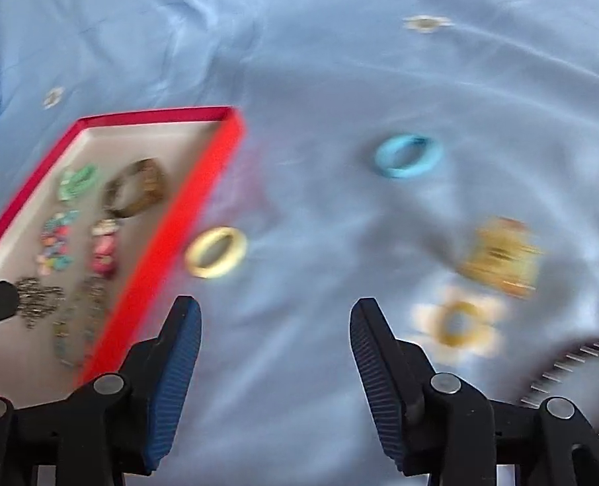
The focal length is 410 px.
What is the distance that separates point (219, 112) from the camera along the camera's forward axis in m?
0.32

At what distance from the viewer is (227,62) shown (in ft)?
1.40

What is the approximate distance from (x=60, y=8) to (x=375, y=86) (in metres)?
0.57

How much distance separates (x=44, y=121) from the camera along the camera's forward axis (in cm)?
52.9

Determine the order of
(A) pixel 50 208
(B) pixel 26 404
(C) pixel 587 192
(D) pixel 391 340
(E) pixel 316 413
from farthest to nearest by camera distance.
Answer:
(A) pixel 50 208, (B) pixel 26 404, (C) pixel 587 192, (E) pixel 316 413, (D) pixel 391 340

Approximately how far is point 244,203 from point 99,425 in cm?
23.0

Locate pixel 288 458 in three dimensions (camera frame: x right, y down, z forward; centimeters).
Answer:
(-0.3, 9.5, 16.1)

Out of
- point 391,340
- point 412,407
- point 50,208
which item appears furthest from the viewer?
point 50,208

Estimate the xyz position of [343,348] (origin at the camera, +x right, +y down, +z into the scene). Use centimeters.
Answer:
(2.2, 5.1, 19.3)

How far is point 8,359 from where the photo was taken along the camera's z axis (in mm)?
247

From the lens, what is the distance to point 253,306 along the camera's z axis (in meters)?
0.23

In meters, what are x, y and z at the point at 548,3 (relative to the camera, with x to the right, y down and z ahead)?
(0.258, -0.231, 0.301)

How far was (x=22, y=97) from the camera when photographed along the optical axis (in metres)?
0.61

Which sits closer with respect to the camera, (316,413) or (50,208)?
(316,413)

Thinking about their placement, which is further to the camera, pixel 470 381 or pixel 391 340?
pixel 470 381

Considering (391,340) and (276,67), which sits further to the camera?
(276,67)

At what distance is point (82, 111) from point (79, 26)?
0.17 meters

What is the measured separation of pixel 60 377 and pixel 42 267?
0.11m

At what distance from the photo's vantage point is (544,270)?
0.18 metres

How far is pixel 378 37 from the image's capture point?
0.35 meters

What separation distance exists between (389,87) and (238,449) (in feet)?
0.89

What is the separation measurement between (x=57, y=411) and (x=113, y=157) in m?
0.34

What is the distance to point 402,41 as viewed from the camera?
1.112 ft
